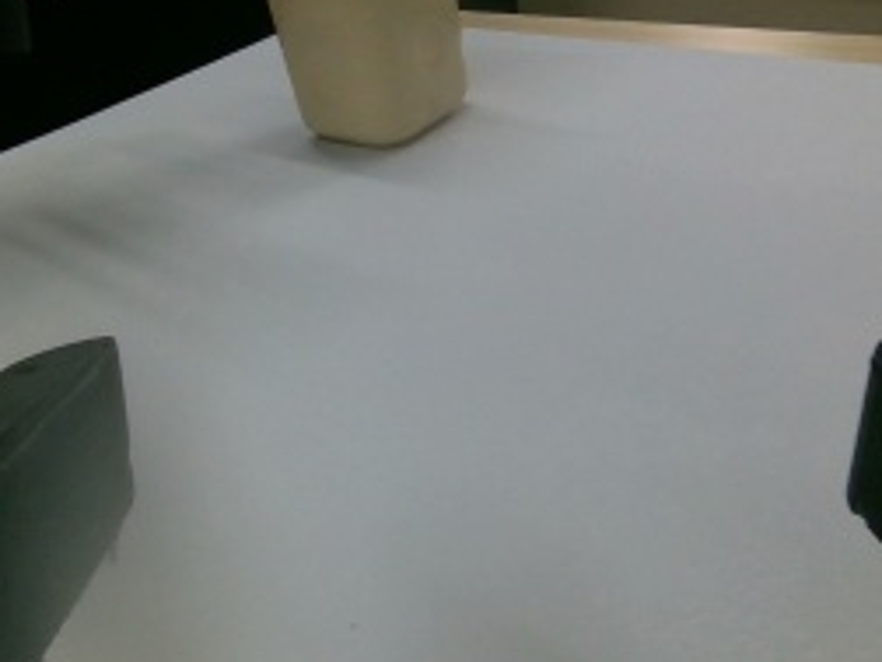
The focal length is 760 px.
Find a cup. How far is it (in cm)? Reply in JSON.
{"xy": [365, 22], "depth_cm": 38.4}
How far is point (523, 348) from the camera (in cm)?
26.7
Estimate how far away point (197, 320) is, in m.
0.32
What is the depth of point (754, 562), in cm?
18.5
